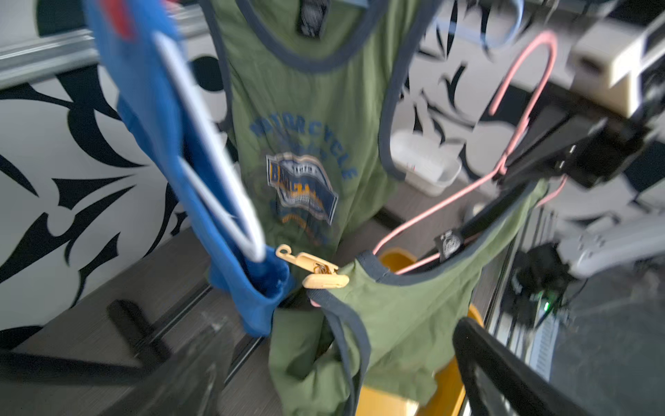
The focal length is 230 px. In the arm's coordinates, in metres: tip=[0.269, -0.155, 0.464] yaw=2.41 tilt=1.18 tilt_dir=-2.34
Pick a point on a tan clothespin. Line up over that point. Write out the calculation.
Tan clothespin: pixel (312, 268)
Where the gripper would land: (323, 389)
Gap right in the picture ≈ -0.018 m
Gap up in the picture ≈ 0.080 m
Picture right, in the arm's axes = (cos(yaw), sin(yaw)) = (cos(2.41), sin(2.41)) = (-0.744, 0.668)
Picture up, in the arm's axes = (-sin(yaw), cos(yaw)) = (-0.668, -0.744)
Move = gap right × picture right + gap up × picture up = -0.018 × (-0.744, 0.668) + 0.080 × (-0.668, -0.744) = (-0.040, -0.072) m
New position = tip + move = (0.269, -0.155) + (-0.040, -0.072) = (0.229, -0.227) m
Length of the move = √((-0.040)² + (-0.072)²) = 0.082 m
Already lined up (within 0.02 m)? 0.082 ≥ 0.02, so no
